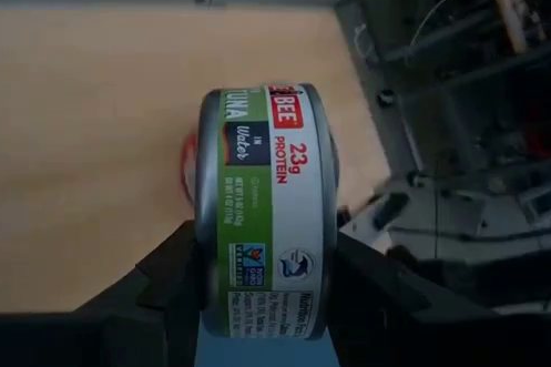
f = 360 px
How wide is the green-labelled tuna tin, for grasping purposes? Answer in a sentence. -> A grasp on the green-labelled tuna tin requires a jaw opening of about 3.4 cm.
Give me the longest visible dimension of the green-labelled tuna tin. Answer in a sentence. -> The span of the green-labelled tuna tin along its longest direction is 7.2 cm.
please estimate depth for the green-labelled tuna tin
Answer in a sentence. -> The distance between the camera and the green-labelled tuna tin comes out to 8.7 cm.
